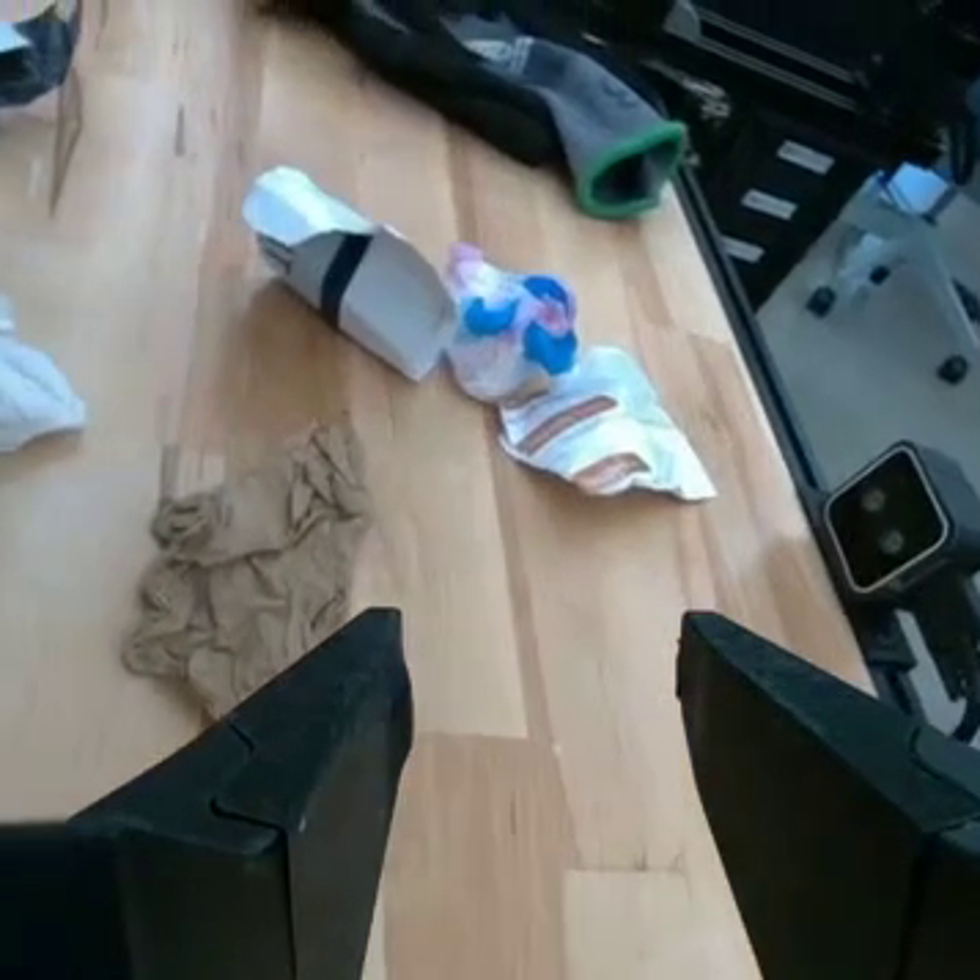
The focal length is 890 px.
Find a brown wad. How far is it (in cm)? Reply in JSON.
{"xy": [242, 550], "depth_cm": 23.6}
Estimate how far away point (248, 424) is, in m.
0.276
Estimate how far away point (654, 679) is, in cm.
27.6
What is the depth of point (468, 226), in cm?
39.2
